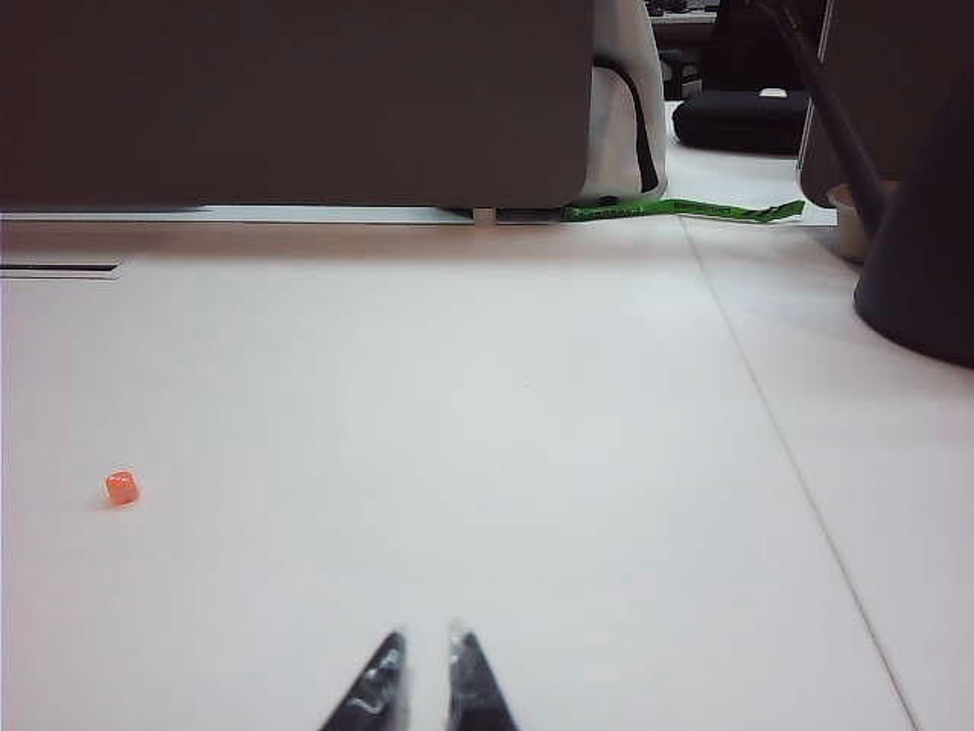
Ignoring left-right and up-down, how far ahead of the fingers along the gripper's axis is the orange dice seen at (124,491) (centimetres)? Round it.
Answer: 19 cm.
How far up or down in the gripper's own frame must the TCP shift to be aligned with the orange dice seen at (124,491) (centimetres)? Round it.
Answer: Down 15 cm.
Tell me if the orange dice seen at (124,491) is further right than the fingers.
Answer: No.
